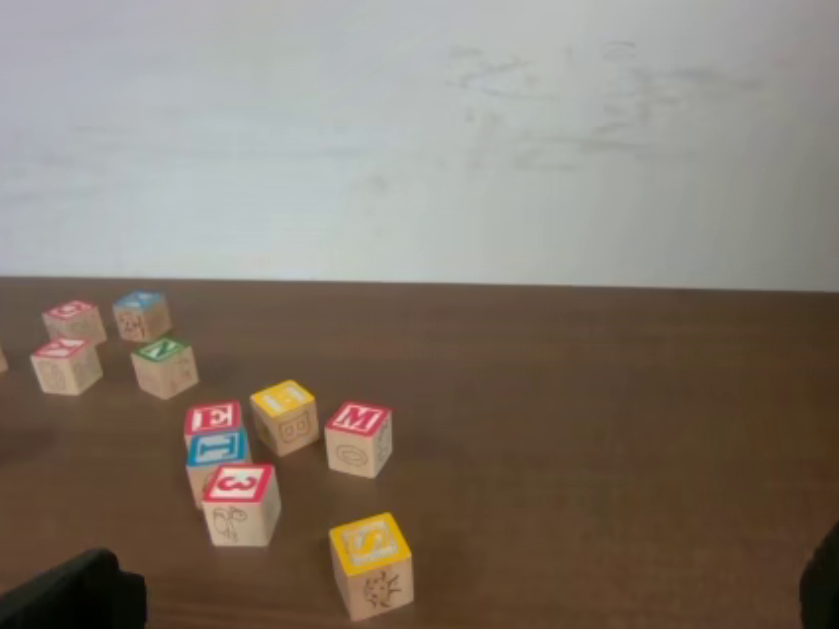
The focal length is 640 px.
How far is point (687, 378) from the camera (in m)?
0.48
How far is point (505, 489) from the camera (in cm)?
37.3
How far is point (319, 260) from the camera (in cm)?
62.7
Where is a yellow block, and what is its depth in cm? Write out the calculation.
Position in the image: (369, 542)
Edges: (339, 553), (399, 534)
Apparent size = √((399 − 339)² + (553 − 534)²) = 63 px
True size ≈ 2.9 cm
Distance = focal length × true size ÷ apparent size = 640 × 2.9 ÷ 63 = 29.5 cm
